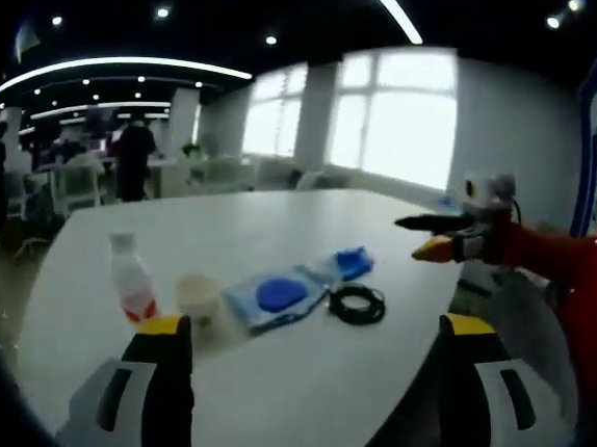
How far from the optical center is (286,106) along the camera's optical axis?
3592 mm

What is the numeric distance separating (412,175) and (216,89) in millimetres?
5822

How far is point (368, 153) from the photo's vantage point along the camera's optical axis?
263.2 centimetres

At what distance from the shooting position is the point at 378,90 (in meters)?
2.367

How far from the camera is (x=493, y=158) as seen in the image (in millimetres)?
1508

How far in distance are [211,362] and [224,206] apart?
823 mm

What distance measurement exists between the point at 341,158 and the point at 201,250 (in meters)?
2.722

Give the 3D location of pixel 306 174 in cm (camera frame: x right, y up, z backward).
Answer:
(5.6, 36.5, -160.4)

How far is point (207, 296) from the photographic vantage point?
27.0 centimetres

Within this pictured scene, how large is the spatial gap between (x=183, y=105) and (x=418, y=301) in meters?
6.225

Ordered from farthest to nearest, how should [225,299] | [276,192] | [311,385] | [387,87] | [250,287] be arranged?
[387,87], [276,192], [250,287], [225,299], [311,385]

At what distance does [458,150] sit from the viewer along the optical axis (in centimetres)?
179.5

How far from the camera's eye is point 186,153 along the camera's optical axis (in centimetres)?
316.1

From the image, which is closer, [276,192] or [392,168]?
[276,192]

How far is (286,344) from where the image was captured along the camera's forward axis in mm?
298

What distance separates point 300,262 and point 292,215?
437 mm

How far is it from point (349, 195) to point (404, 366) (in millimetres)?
1556

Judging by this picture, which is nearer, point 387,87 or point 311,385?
point 311,385

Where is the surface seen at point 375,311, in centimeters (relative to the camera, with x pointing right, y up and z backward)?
(14.6, -16.9, -38.1)

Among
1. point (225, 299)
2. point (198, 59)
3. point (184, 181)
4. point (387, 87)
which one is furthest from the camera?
point (198, 59)

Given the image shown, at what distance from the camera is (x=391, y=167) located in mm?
2436

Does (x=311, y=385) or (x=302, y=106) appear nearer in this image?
(x=311, y=385)

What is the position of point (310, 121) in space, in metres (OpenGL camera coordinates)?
(0.170, 1.613, -3.216)
